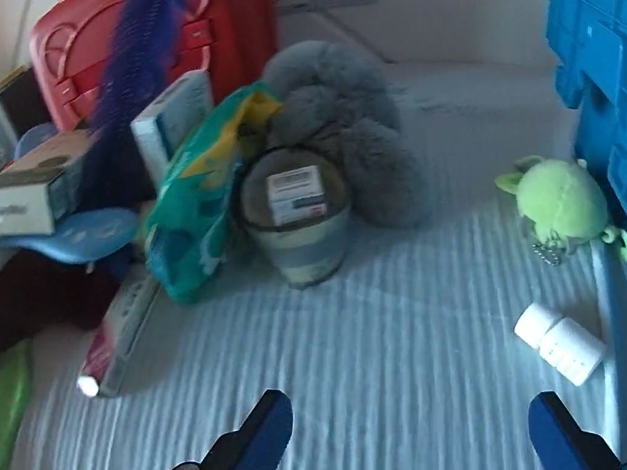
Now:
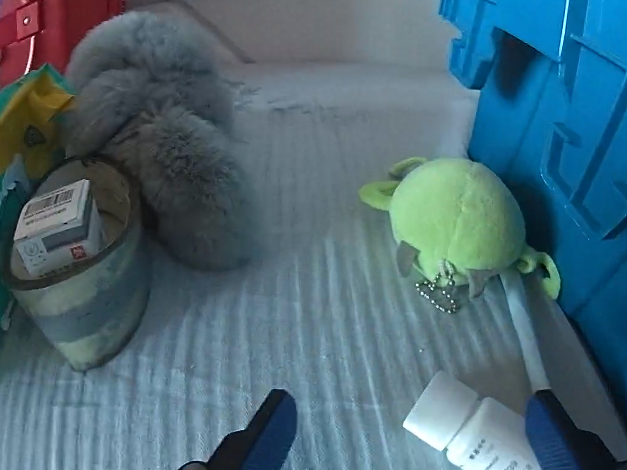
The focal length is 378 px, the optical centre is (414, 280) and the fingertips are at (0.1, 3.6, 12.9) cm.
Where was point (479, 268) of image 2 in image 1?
[573, 236]
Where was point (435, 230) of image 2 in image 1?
[545, 209]
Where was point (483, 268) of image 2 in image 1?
[575, 236]
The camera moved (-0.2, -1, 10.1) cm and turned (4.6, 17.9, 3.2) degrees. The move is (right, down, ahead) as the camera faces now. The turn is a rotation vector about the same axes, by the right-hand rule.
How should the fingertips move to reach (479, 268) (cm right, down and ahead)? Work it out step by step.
Match in image 1: (573, 236)
Lens distortion: too large to triangulate
Estimated depth: about 18.1 cm
Right of the camera = (x - centre x) * depth / focal length = (479 - 414) * 18.1 / 378 = 3.1 cm
Down from the camera = (y - centre y) * depth / focal length = (268 - 280) * 18.1 / 378 = -0.6 cm
From the fingertips = (right, down, depth) - fingertips = (3.1, -0.6, 18.1) - (0.1, 3.6, 12.9) = (3.0, -4.2, 5.2) cm
Between the fingers? no
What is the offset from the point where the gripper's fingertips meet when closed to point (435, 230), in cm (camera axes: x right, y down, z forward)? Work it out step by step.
Match in image 1: (545, 209)
Lens distortion: too large to triangulate
Estimated depth: about 17.8 cm
Right of the camera = (x - centre x) * depth / focal length = (435 - 414) * 17.8 / 378 = 1.0 cm
Down from the camera = (y - centre y) * depth / focal length = (230 - 280) * 17.8 / 378 = -2.4 cm
From the fingertips = (right, down, depth) - fingertips = (1.0, -2.4, 17.8) - (0.1, 3.6, 12.9) = (0.9, -6.0, 4.9) cm
Between the fingers? no
